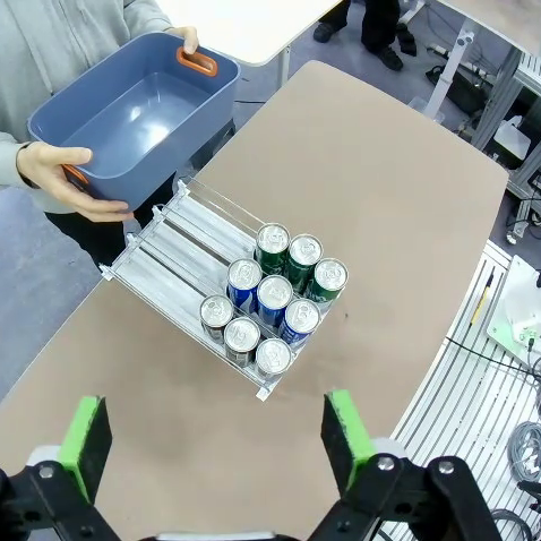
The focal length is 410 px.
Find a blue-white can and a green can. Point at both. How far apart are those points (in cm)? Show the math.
Blue-white can: at (243, 272), depth ≈ 59.8 cm
Green can: at (307, 249), depth ≈ 60.1 cm
Gap across the image ≈ 10.2 cm
Depth gap = 60.1 − 59.8 = 0.3 cm
Distance = √(gap across the image² + depth gap²) = √(10.2² + 0.3²) = 10.2 cm
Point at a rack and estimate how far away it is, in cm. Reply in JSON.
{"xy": [173, 265], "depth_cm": 75.4}
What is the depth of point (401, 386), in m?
0.654
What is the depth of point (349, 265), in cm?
74.2
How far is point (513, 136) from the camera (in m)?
1.639
